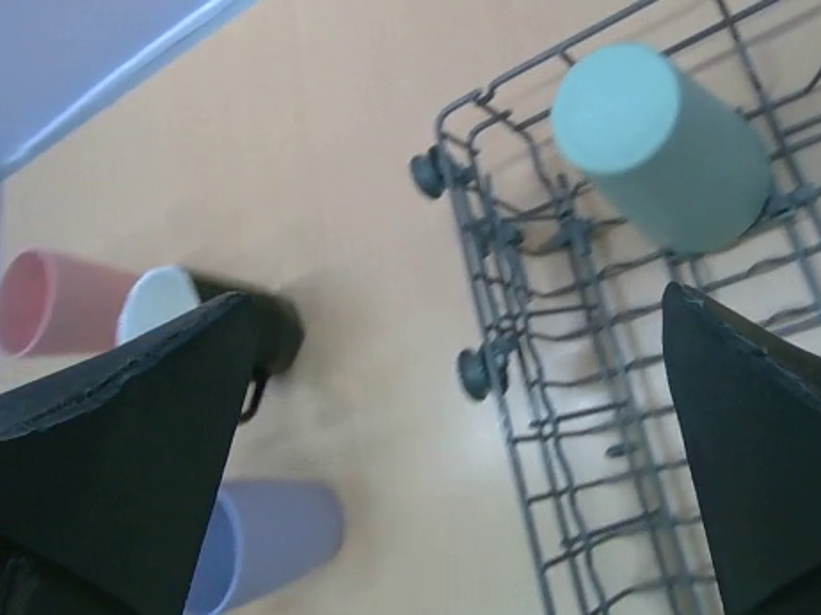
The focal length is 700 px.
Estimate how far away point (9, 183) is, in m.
0.841
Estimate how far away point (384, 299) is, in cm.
51.6
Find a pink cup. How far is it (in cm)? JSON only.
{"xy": [57, 299], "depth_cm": 52.4}
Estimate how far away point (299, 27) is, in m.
0.630
